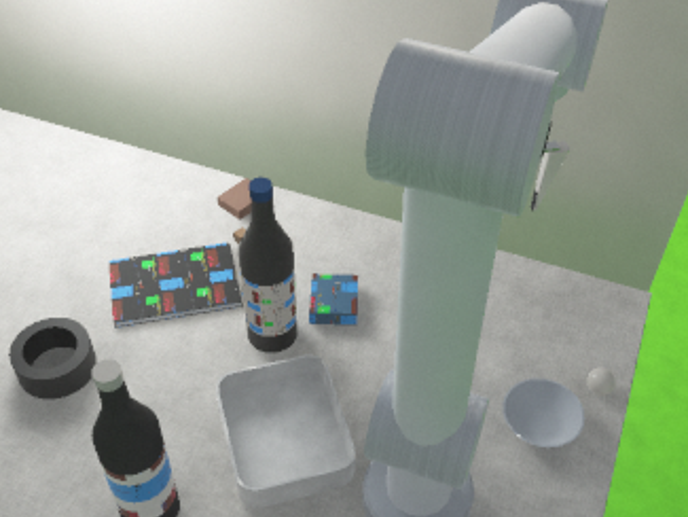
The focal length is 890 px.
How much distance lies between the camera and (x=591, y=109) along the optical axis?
1.391 metres

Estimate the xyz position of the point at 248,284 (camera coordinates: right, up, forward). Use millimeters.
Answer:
(-131, -37, 1230)

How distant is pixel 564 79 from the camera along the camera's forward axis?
41.20 inches

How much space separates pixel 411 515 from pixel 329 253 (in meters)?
0.505

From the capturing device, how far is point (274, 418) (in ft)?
4.084

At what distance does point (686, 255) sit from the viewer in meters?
2.641

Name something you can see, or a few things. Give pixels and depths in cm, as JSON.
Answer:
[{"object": "book", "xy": [172, 284], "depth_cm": 140.4}, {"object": "bowl", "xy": [542, 412], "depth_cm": 125.4}, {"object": "bottle", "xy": [267, 274], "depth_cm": 120.2}]

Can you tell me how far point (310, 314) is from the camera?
1.350 meters

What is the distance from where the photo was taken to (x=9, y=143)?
1657 millimetres

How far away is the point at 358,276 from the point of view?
1436mm

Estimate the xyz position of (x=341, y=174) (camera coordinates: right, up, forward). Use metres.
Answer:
(-0.003, 0.159, 1.697)

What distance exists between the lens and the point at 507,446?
4.001ft
